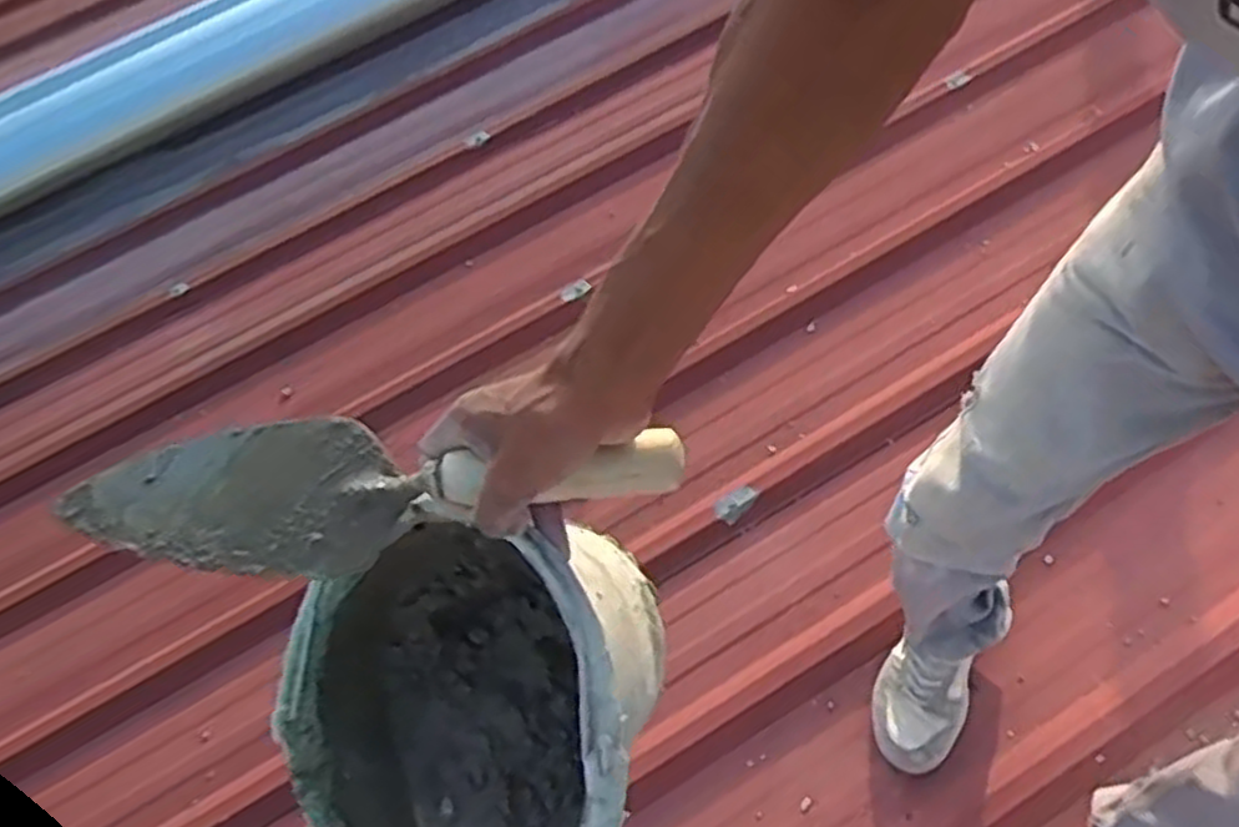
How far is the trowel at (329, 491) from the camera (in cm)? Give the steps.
Edge pixels: (69, 491), (672, 491)
Actual span ≈ 32.7 cm
Span in the image = 672 − 69 = 603 px
Focal length ≈ 880 px
Distance from the camera = focal length × actual span / span in the image = 880 × 32.7 / 603 = 47.7 cm
